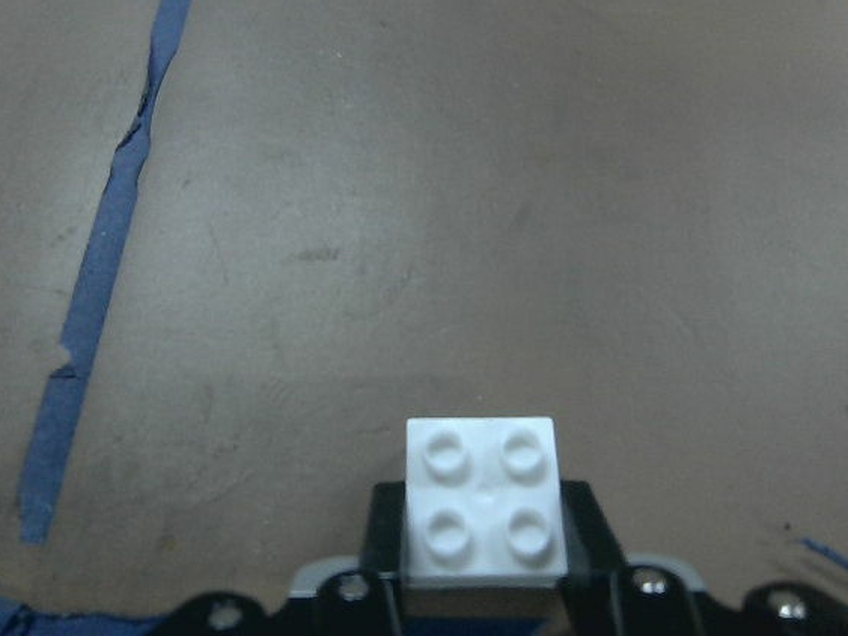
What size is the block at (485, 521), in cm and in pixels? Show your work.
Actual span: about 3.3 cm
Edges: (485, 419), (485, 585)
Span in the image = 585 - 419 = 166 px
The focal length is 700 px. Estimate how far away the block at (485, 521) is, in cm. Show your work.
Depth = focal length * actual span / span in the image = 700 * 3.3 / 166 = 13.9 cm
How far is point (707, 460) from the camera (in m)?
0.171
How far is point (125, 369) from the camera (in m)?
0.177
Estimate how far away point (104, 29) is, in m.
0.232
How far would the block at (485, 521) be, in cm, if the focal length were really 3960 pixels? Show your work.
Depth = focal length * actual span / span in the image = 3960 * 3.3 / 166 = 78.7 cm
